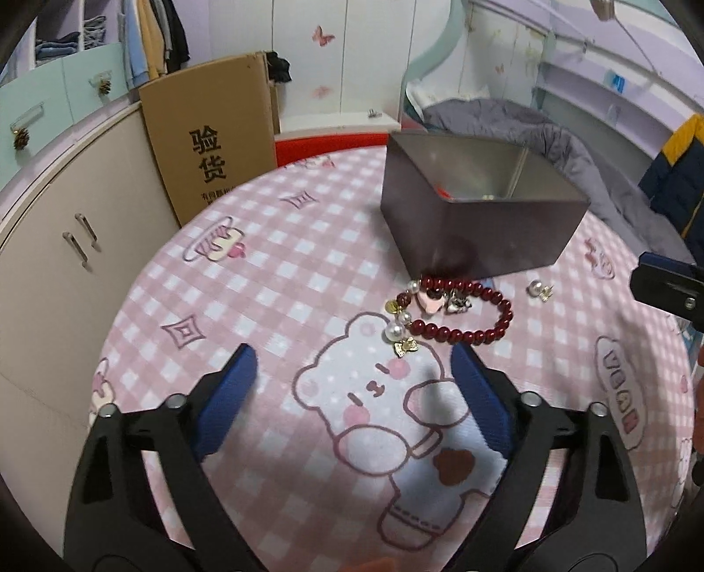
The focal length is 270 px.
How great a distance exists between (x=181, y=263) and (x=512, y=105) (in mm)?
1783

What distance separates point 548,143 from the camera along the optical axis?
833 millimetres

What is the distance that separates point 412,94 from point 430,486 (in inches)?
67.48

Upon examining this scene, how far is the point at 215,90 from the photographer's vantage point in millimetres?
640

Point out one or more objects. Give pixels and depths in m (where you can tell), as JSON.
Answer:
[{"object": "grey metal tin", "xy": [475, 219], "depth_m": 0.132}, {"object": "dark red bead bracelet", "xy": [457, 315]}]

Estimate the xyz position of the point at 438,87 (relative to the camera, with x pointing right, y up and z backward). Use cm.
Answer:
(54.4, 118.0, -139.1)

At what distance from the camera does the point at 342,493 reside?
9.1 cm

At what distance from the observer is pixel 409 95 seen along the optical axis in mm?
1342

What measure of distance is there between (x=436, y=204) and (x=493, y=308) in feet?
0.273

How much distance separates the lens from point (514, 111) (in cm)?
117.1

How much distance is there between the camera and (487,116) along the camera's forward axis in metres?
1.149

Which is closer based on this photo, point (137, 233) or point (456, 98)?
point (137, 233)

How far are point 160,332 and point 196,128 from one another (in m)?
0.882

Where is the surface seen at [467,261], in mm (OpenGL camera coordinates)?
(70, 7, -158)

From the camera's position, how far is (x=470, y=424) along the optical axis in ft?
0.371

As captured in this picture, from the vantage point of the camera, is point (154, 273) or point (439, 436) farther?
point (154, 273)

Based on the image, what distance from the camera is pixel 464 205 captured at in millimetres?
123

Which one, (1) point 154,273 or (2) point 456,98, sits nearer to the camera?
(1) point 154,273
